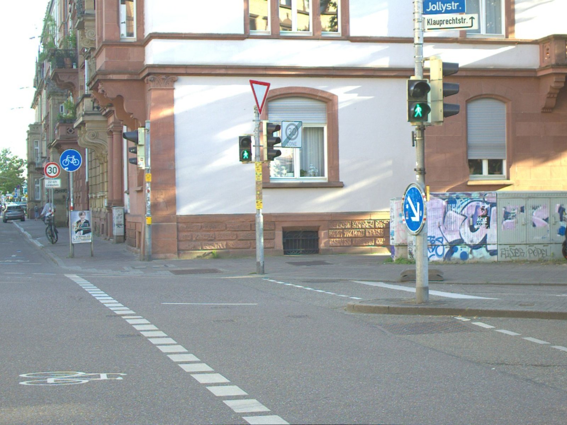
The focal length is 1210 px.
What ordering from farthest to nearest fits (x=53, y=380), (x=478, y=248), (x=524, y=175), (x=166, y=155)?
(x=524, y=175), (x=166, y=155), (x=478, y=248), (x=53, y=380)

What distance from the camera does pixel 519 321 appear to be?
14642 millimetres

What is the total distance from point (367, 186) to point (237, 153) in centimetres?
356

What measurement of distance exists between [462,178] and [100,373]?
22.7 meters

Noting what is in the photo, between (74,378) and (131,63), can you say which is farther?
(131,63)

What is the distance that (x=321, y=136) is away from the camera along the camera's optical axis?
32207 mm

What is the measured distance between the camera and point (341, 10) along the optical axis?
37.4m

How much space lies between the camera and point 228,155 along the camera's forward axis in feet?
102

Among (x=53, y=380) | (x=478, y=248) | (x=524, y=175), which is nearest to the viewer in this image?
(x=53, y=380)

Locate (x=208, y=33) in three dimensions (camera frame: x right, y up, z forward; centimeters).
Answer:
(-191, 452, 3093)

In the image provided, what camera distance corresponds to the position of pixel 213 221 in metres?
30.9

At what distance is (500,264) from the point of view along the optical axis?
27.0 metres

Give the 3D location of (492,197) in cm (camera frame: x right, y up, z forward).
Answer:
(482, 34, 2792)

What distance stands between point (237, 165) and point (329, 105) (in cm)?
296

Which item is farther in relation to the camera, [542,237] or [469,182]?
[469,182]

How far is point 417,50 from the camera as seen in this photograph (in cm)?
3210

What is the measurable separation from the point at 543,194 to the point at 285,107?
7298 millimetres

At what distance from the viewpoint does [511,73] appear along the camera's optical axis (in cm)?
3241

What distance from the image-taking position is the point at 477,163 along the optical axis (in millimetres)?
32383

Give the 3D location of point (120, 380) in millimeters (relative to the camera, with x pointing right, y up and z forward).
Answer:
(-1339, -1371, 9997)

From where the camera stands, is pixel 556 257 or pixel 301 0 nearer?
pixel 556 257

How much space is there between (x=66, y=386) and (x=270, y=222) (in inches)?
641

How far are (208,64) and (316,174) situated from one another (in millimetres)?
4109
